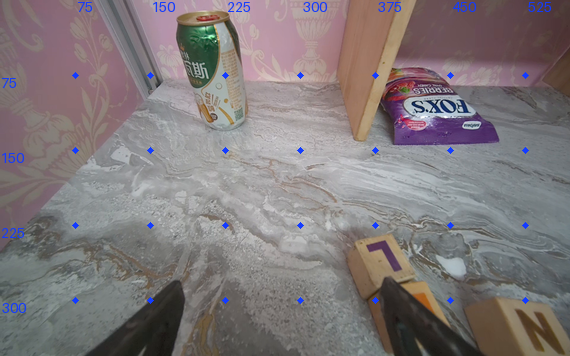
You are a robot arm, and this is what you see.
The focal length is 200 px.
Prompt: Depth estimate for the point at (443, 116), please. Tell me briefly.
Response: Estimated at 257mm.

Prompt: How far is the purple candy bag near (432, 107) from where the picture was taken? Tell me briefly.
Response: Approximately 259mm.

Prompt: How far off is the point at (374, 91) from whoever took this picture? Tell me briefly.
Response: 216mm, roughly.

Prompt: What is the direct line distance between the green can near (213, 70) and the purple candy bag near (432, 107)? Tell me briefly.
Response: Somewhere around 272mm.

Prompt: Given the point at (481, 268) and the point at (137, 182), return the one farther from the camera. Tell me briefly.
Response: That's the point at (137, 182).

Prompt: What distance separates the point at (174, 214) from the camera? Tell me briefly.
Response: Close to 192mm.

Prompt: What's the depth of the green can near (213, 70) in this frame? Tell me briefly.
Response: Estimated at 215mm.

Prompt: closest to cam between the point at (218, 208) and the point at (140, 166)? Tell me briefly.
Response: The point at (218, 208).

